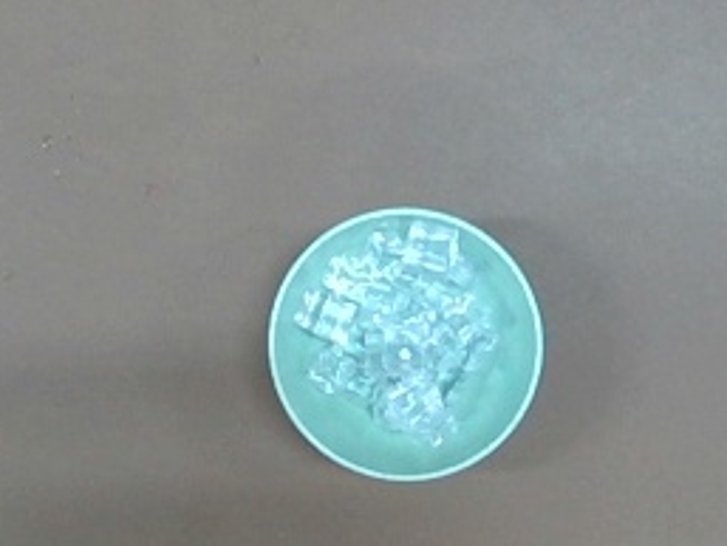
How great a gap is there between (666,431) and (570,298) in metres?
0.088

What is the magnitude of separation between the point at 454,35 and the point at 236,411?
23.2 centimetres

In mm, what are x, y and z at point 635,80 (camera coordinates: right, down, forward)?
(141, -99, 566)

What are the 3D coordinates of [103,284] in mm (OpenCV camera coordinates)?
(-142, 7, 603)

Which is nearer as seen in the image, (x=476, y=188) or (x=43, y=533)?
(x=476, y=188)

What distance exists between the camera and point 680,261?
569mm

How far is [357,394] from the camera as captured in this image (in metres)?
0.563

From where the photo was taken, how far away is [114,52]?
23.40 inches

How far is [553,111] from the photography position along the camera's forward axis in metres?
0.572

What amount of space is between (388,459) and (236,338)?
0.110m

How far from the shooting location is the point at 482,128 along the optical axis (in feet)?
1.891

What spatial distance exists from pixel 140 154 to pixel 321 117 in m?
0.100

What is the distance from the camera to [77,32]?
596 millimetres

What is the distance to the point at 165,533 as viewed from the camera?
0.608 meters

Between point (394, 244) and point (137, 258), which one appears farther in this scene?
point (137, 258)

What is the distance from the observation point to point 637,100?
56.7 cm

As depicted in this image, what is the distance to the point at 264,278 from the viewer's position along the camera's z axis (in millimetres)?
593

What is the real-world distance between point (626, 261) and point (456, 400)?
0.116m

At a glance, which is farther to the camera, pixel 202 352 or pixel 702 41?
pixel 202 352

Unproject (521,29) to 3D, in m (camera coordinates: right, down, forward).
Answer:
(0.082, -0.125, 0.571)

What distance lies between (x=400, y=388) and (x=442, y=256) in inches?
2.82
